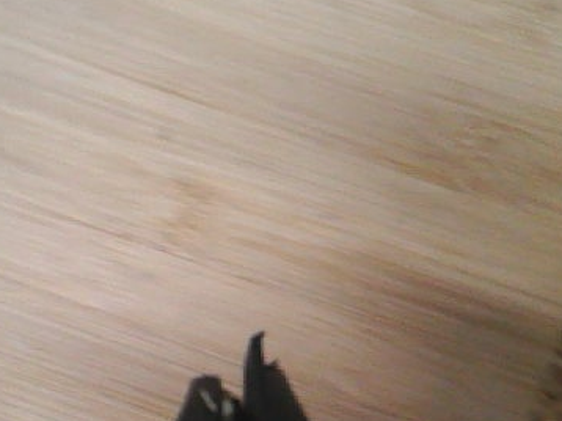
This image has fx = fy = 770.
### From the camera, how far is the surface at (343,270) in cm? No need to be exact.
22 centimeters

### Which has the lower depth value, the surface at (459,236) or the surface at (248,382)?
the surface at (248,382)

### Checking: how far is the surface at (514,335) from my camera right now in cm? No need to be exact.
22 centimeters

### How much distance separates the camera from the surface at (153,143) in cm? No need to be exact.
23 centimeters

